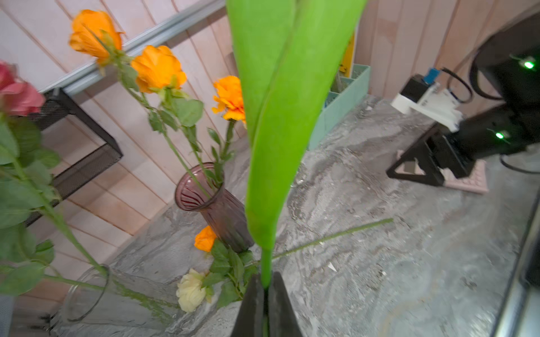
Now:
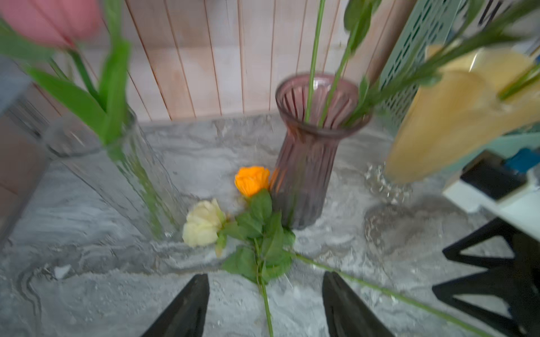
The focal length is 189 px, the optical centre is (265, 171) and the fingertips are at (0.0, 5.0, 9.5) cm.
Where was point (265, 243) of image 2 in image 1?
[235, 270]
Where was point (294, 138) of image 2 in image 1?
[205, 210]
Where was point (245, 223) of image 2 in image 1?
[217, 268]
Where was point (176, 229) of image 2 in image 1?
[177, 308]
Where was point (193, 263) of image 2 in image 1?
[199, 320]
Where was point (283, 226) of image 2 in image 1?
[238, 252]
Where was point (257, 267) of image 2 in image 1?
[237, 289]
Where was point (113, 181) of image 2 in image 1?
[116, 310]
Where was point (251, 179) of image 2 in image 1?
[204, 239]
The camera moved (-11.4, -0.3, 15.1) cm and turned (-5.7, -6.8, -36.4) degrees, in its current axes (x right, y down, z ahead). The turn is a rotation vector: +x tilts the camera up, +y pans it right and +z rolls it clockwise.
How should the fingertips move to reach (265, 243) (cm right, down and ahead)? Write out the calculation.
Match in image 1: (235, 270)
Lens distortion: small, but non-square pixels can throw off triangulation
Estimated depth ≈ 28.6 cm
Right of the camera ≈ 0.0 cm
Down from the camera ≈ 10.1 cm
Offset = (right, down, depth) - fingertips = (0.0, 10.1, 28.6) - (0.0, 5.0, 9.5) = (0.0, 5.1, 19.1) cm
Between the fingers? no
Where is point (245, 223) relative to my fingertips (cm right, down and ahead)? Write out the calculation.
Match in image 1: (217, 268)
Lens distortion: small, but non-square pixels can throw off triangulation
Estimated depth ≈ 30.3 cm
Right of the camera ≈ -3.2 cm
Down from the camera ≈ 7.7 cm
Offset = (right, down, depth) - fingertips = (-3.2, 7.7, 30.3) - (0.0, 5.0, 9.5) = (-3.2, 2.7, 20.8) cm
Between the fingers? no
